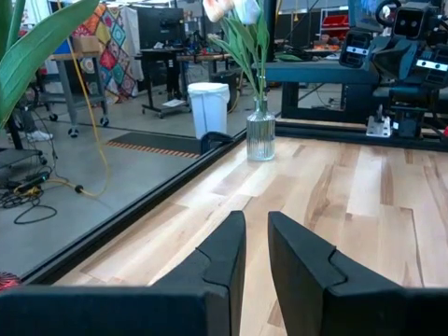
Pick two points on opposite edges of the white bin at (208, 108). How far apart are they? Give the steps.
Actual span: about 39.5 cm
Endpoints: (192, 111), (227, 105)
Apparent span = sqrt((227 - 192)^2 + (111 - 105)^2) = 36 px
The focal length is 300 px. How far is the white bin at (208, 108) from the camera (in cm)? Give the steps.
Distance from the camera = focal length * actual span / apparent span = 300 * 39.5 / 36 = 329.2 cm
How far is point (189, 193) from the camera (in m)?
0.505
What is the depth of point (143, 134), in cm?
376.5
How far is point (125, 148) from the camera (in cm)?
331.7
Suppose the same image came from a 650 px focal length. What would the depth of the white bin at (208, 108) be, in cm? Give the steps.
Distance from the camera = focal length * actual span / apparent span = 650 * 39.5 / 36 = 713.2 cm
